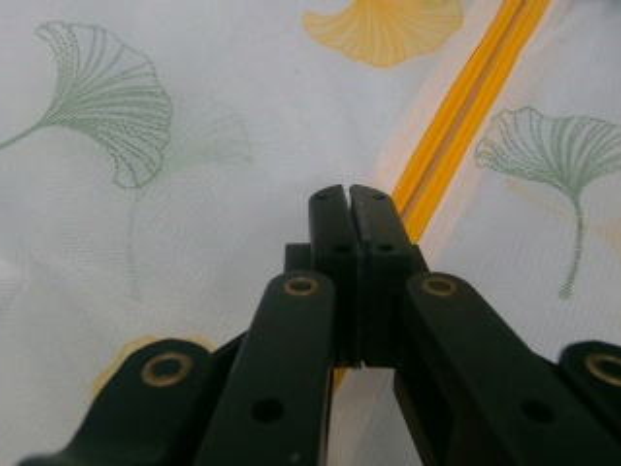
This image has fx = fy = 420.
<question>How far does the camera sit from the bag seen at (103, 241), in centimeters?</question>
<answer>roughly 11.2 cm</answer>
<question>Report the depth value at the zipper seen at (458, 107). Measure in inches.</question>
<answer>roughly 5.0 in</answer>
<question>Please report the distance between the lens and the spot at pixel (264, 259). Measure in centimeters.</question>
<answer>roughly 11.2 cm</answer>
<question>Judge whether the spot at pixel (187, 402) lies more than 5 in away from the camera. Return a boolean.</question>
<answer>false</answer>
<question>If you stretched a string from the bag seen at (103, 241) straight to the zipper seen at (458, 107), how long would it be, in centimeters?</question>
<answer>roughly 10.9 cm</answer>
